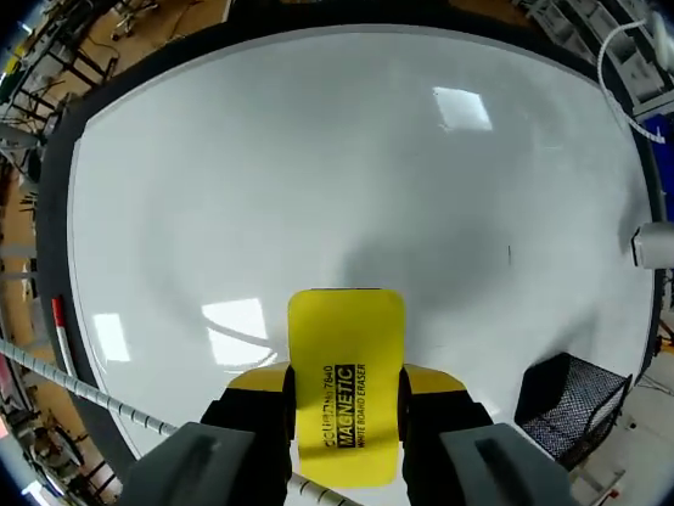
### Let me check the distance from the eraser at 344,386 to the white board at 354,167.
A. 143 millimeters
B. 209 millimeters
A

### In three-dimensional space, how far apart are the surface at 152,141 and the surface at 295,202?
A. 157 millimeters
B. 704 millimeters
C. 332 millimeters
A

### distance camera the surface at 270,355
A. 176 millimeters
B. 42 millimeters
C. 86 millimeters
A

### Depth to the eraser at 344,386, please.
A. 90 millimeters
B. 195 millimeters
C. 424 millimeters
A

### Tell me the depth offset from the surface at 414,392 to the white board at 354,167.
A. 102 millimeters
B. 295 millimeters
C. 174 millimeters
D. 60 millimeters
A

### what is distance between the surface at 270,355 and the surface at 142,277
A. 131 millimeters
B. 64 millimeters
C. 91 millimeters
A

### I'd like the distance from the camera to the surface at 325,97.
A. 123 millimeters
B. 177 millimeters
B

